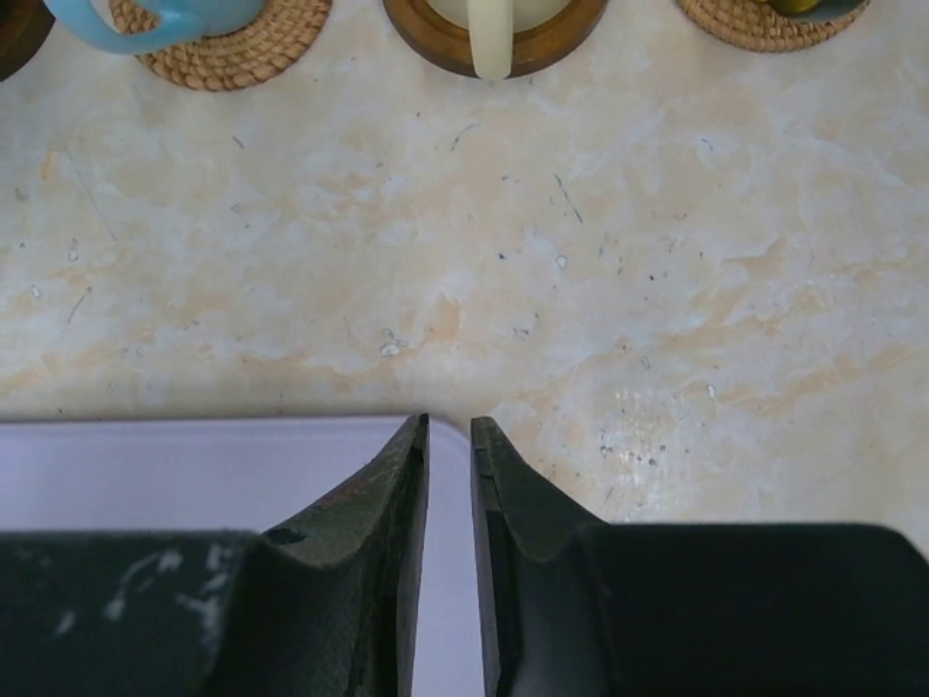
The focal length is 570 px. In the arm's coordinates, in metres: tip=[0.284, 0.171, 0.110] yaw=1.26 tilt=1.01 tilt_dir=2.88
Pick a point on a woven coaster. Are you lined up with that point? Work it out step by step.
Woven coaster: at (240, 58)
Going straight down, the gripper lands at: (469, 430)
Gap right in the image ≈ -0.104 m
Gap up in the image ≈ 0.166 m
Image right, in the arm's axes = (cos(yaw), sin(yaw)) = (cos(1.26), sin(1.26)) = (0.306, 0.952)
Image up, in the arm's axes = (-sin(yaw), cos(yaw)) = (-0.952, 0.306)
Move = gap right × image right + gap up × image up = -0.104 × (0.306, 0.952) + 0.166 × (-0.952, 0.306) = (-0.190, -0.048) m
Target = tip + move = (0.284, 0.171) + (-0.190, -0.048) = (0.094, 0.123) m
Distance to move = √((-0.190)² + (-0.048)²) = 0.196 m
Lined up (within 0.02 m)? 0.196 ≥ 0.02, so no
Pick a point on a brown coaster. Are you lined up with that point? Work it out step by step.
Brown coaster: at (433, 37)
Going straight down, the gripper lands at: (469, 430)
Gap right in the image ≈ -0.016 m
Gap up in the image ≈ 0.169 m
Image right, in the arm's axes = (cos(yaw), sin(yaw)) = (cos(1.26), sin(1.26)) = (0.306, 0.952)
Image up, in the arm's axes = (-sin(yaw), cos(yaw)) = (-0.952, 0.306)
Move = gap right × image right + gap up × image up = -0.016 × (0.306, 0.952) + 0.169 × (-0.952, 0.306) = (-0.166, 0.036) m
Target = tip + move = (0.284, 0.171) + (-0.166, 0.036) = (0.118, 0.207) m
Distance to move = √((-0.166)² + 0.036²) = 0.170 m
Lined up (within 0.02 m)? 0.170 ≥ 0.02, so no
